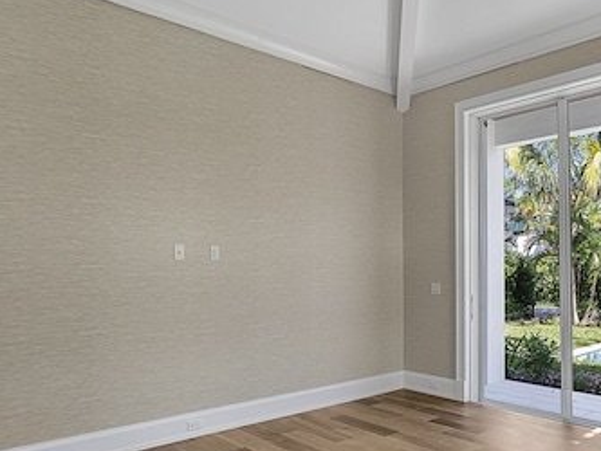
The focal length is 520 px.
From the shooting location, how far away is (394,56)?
17.3 ft

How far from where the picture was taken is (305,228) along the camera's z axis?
16.1ft

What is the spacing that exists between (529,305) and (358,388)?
1899 mm

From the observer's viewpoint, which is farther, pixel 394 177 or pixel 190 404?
pixel 394 177

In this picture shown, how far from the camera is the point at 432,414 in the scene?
443 cm

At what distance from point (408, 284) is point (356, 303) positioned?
28.4 inches

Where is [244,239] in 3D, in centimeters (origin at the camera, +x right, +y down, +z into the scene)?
(-44, 13, 451)

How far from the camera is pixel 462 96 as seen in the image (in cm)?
511

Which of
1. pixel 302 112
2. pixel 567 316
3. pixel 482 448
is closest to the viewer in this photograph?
pixel 482 448

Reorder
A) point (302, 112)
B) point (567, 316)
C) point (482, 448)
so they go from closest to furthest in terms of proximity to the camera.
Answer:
point (482, 448), point (567, 316), point (302, 112)

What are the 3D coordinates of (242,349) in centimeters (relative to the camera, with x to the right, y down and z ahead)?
(-46, 105, 441)

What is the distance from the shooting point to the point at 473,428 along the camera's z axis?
3.97 meters

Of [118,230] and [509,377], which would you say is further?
[509,377]

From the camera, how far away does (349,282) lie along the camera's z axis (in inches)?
204

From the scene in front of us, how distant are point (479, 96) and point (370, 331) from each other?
2592mm

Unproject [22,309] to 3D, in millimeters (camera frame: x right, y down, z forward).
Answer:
(-1709, 543, 3504)

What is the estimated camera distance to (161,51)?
420cm

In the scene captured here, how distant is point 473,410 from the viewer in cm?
448

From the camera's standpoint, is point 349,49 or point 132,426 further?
point 349,49

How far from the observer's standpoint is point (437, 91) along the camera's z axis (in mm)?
5389

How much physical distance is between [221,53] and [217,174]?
39.6 inches

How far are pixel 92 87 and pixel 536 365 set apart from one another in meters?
4.51

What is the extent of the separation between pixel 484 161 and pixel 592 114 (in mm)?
1103
